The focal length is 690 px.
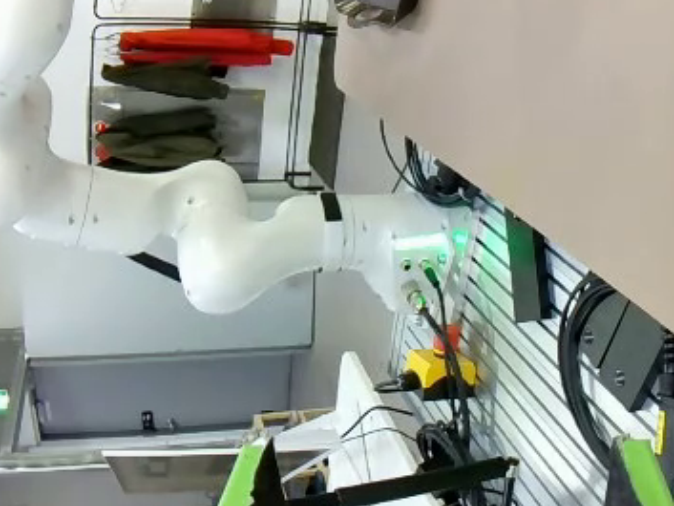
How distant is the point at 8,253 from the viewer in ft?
14.330

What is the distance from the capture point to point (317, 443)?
1.182m

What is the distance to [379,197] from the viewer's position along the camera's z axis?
1.051m

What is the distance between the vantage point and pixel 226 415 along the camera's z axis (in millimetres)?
4861

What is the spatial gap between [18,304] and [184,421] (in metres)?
1.452

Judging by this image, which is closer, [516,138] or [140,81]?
[516,138]

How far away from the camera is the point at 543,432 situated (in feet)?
2.624

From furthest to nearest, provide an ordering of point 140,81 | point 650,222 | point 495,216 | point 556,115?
point 140,81, point 495,216, point 556,115, point 650,222

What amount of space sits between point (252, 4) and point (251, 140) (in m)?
0.837

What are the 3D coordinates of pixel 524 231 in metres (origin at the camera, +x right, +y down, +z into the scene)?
(0.221, -0.026, 0.801)

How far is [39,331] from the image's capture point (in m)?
4.325

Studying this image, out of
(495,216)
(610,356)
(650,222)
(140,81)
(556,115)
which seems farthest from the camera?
(140,81)

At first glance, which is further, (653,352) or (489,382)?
(489,382)

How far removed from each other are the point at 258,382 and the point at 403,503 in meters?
3.805

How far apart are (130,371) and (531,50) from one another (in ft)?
14.567

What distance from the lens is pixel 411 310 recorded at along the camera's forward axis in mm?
1023

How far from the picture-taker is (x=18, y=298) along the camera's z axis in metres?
4.540

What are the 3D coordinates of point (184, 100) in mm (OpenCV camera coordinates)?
(-910, -891, 3952)

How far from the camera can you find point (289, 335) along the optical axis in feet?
15.315

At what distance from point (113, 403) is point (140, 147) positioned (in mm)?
1832

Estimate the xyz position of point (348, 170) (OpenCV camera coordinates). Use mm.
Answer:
(61, -476, 4002)

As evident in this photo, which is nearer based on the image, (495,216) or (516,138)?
(516,138)

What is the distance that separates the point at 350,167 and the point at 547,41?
3491 mm
